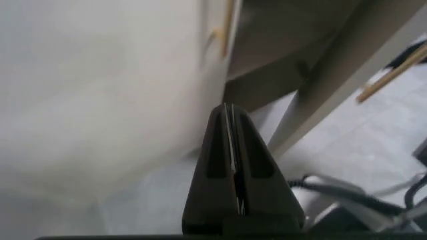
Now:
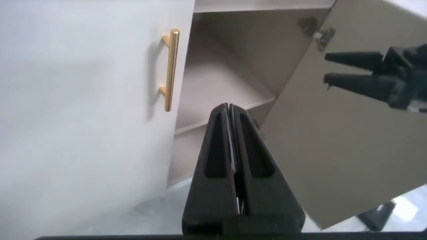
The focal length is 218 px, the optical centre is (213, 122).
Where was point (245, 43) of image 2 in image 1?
out of view
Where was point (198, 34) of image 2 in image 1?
out of view
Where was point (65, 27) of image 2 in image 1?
out of view
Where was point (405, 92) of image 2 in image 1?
out of view
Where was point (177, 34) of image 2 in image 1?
out of view
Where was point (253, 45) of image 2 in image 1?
out of view
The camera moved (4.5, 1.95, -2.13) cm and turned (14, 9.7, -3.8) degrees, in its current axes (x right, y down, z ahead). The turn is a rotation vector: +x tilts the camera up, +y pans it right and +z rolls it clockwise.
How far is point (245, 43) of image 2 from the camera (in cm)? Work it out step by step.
In image 1: out of view, so can't triangulate
Depth: about 72.1 cm
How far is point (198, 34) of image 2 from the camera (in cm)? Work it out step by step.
In image 1: out of view, so can't triangulate
Depth: about 78.1 cm
